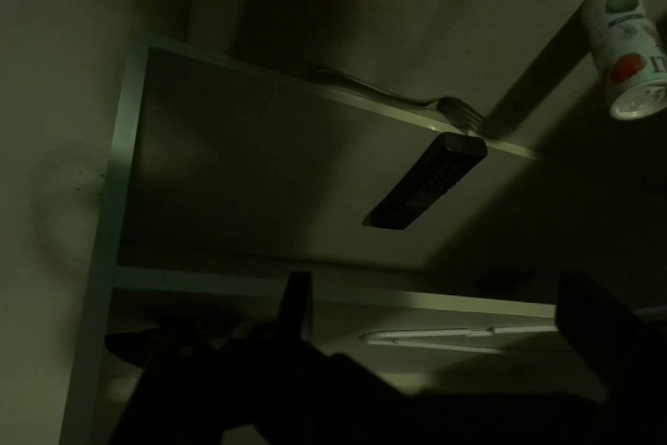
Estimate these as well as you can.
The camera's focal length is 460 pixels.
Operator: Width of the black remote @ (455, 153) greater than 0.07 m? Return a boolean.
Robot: False
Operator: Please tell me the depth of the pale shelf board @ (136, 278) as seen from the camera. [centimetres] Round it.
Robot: Around 27 cm
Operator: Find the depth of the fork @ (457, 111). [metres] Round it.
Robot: Around 0.45 m
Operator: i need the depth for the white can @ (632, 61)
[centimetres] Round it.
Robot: Around 30 cm
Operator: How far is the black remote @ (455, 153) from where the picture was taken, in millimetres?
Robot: Around 456 mm
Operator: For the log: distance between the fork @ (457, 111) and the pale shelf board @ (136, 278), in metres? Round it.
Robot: Around 0.32 m
